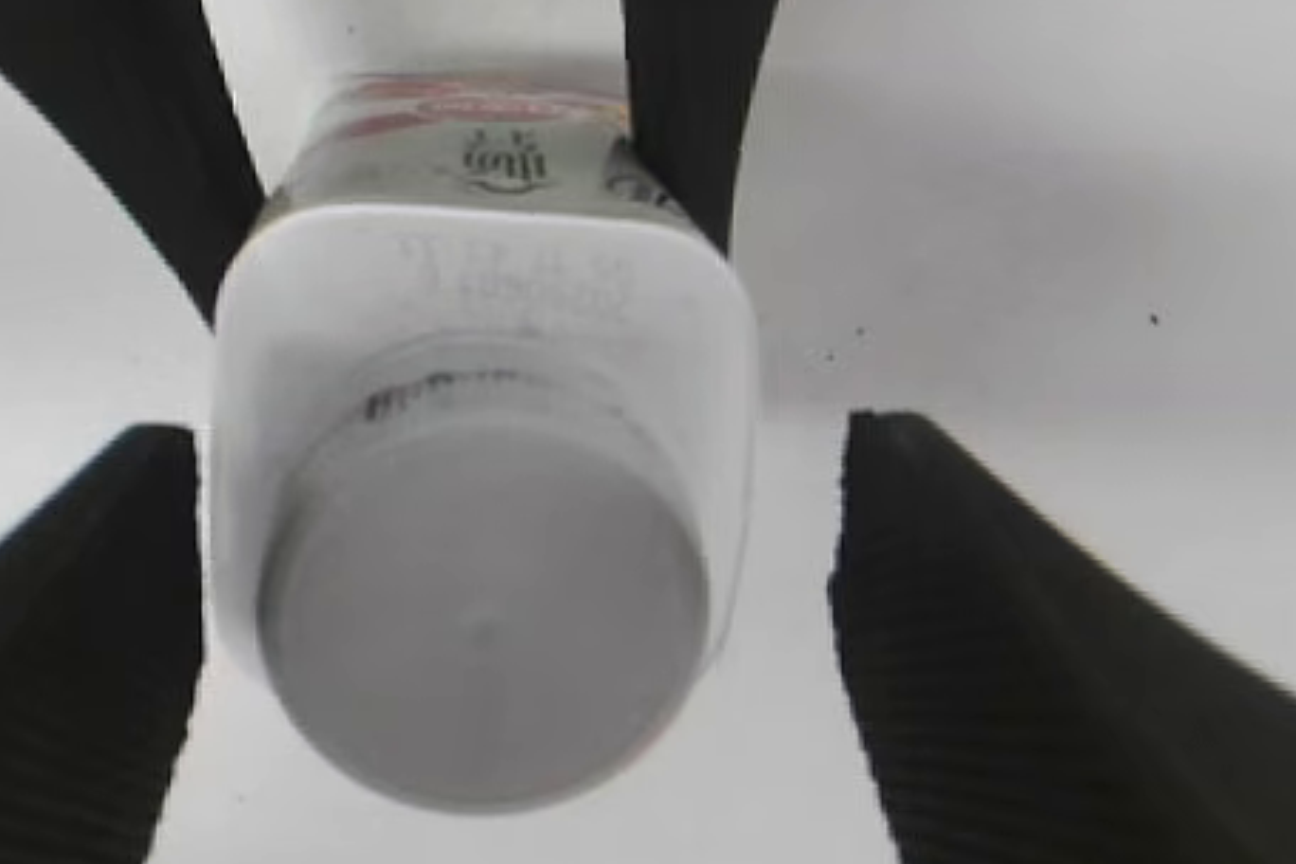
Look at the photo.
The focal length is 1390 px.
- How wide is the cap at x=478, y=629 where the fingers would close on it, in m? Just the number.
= 0.036
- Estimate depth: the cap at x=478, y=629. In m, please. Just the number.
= 0.114
